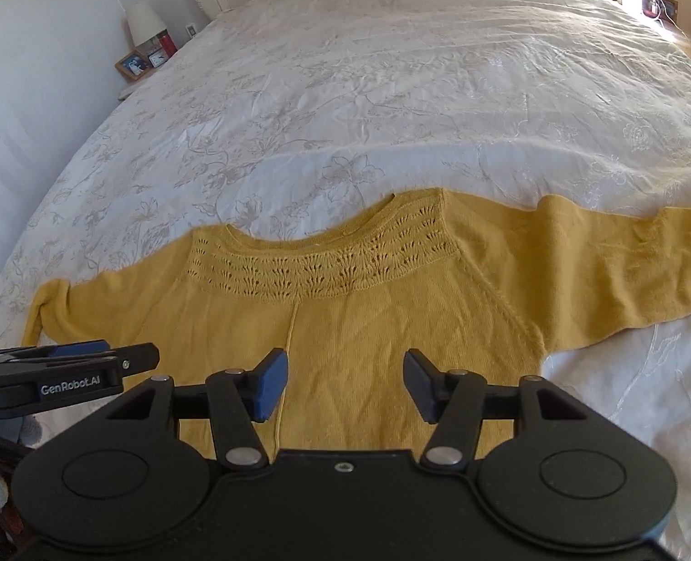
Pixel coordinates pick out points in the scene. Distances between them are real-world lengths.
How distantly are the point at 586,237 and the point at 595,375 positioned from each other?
0.131 metres

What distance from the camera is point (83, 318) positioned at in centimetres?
38.0

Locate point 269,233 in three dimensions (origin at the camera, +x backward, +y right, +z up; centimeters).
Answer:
(-36.9, -8.5, 5.2)

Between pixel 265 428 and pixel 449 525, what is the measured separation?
0.790 feet

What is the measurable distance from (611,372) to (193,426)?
36.0 cm

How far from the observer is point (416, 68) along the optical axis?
0.498 m

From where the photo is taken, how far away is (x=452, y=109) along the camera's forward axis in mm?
405

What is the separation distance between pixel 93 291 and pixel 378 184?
422 mm

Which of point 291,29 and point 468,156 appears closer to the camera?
point 468,156

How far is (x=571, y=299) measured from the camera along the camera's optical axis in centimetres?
23.7

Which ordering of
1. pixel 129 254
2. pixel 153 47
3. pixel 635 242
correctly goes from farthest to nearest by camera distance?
pixel 153 47 > pixel 129 254 > pixel 635 242

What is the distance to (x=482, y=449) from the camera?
0.187m

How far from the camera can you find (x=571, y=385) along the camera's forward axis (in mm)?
210

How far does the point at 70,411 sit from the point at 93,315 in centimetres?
14.1

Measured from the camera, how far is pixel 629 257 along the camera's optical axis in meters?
0.233

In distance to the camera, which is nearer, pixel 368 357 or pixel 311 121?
pixel 368 357

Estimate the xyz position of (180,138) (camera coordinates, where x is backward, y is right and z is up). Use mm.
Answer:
(-564, -322, 276)

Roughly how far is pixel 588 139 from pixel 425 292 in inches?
12.02

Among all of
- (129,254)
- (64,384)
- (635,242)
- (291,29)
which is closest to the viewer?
(64,384)

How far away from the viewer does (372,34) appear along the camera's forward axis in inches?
25.26

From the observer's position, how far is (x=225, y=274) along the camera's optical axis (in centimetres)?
34.7

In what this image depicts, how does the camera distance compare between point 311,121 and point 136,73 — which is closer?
point 311,121

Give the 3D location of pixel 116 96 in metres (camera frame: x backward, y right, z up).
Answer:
(-1.362, -1.277, 1.025)
